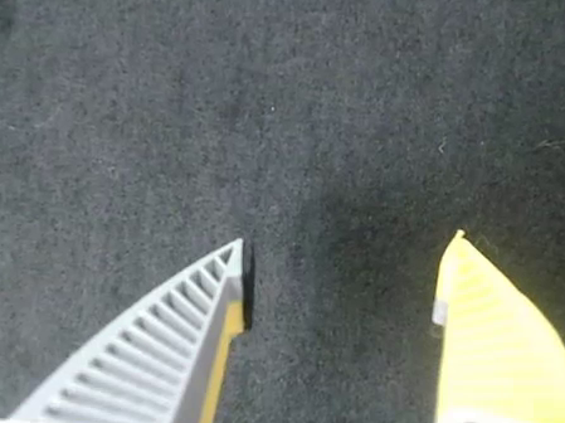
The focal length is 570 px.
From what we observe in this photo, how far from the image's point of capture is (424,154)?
0.148m

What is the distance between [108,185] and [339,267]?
66 millimetres

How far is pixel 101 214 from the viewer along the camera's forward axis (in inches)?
6.11

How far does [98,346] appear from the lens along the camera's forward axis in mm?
94

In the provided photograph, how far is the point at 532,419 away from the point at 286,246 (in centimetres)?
8.2

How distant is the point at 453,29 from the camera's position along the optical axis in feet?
0.478

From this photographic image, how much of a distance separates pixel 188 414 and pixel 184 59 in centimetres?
9.5

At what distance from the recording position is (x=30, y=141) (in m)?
0.156

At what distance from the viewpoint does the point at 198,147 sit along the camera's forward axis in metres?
0.152

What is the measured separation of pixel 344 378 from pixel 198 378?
0.068 metres

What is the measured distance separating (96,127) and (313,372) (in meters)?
0.087

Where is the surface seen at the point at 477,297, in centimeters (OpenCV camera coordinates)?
(3.6, 1.6, 10.6)

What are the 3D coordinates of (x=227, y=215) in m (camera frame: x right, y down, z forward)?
(-0.015, 0.001, 0.153)

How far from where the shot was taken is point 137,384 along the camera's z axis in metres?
0.088

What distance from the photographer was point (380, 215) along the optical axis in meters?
0.150

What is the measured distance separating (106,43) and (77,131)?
0.025 m

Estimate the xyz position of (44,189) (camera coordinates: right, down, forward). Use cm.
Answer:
(-6.5, -0.6, 15.6)

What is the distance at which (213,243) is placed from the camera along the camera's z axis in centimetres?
15.3
